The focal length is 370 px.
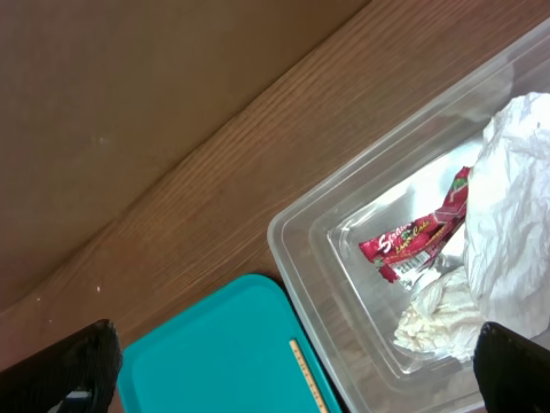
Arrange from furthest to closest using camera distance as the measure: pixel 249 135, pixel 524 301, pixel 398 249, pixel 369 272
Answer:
pixel 249 135
pixel 369 272
pixel 398 249
pixel 524 301

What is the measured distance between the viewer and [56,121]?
0.369 m

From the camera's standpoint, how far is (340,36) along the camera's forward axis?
0.412 metres

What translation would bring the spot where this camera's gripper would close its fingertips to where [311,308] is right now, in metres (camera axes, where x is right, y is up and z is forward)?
(0.024, -0.047, 0.203)

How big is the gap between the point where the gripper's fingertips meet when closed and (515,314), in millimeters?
241

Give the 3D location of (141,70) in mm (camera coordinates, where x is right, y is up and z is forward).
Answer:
(-125, 128, 357)

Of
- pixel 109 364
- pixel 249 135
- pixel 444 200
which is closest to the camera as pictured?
pixel 109 364

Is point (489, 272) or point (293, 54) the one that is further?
point (293, 54)

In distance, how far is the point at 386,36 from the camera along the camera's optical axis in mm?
385

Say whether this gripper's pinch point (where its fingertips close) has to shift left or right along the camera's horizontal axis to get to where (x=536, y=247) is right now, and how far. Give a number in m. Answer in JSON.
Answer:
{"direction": "right", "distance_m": 0.179}

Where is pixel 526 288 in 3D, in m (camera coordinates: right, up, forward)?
(0.180, -0.058, 0.253)

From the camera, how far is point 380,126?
381 mm

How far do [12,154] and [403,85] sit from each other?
1.316 feet

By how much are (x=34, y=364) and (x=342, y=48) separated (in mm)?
415

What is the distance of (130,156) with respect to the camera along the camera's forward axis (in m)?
0.466

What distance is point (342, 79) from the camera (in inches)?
16.07

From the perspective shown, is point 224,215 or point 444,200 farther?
point 224,215

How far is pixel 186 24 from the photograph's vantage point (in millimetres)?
333

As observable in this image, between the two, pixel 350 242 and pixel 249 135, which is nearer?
pixel 350 242

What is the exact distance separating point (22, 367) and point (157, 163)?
457 mm

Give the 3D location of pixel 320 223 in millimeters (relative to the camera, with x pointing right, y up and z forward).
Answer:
(49, -18, 393)

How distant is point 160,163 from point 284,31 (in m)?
0.239

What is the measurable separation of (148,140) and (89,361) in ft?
1.316

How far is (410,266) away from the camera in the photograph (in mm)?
332

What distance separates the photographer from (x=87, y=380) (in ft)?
0.276

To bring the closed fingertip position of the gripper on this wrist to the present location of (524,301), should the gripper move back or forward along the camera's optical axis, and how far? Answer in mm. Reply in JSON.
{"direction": "forward", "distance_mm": 160}

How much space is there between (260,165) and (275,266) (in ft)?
0.402
